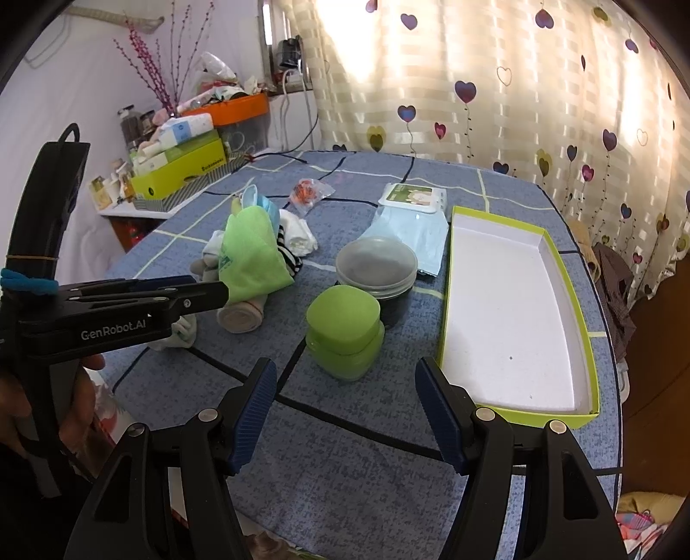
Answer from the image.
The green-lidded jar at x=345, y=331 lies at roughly 172 millimetres from the camera.
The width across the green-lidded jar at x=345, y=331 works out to 62 millimetres.
